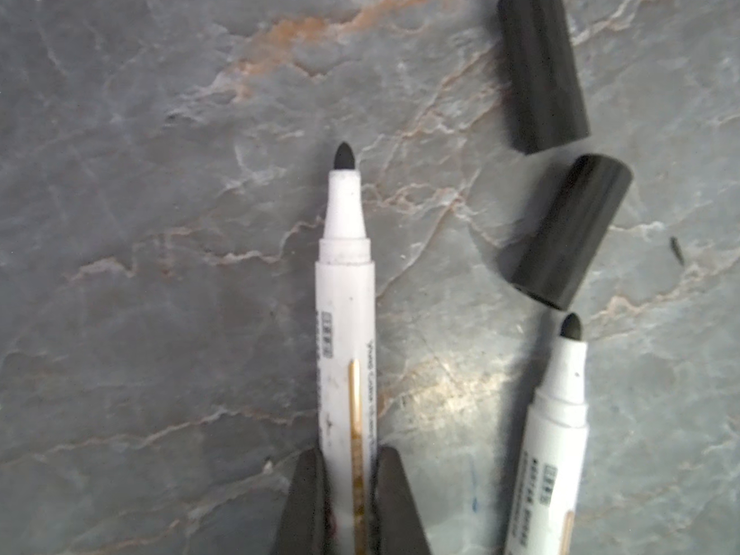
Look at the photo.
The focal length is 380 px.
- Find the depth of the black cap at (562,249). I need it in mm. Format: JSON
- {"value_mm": 88}
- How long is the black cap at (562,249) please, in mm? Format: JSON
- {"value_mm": 35}
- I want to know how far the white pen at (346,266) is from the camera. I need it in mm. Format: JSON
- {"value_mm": 81}
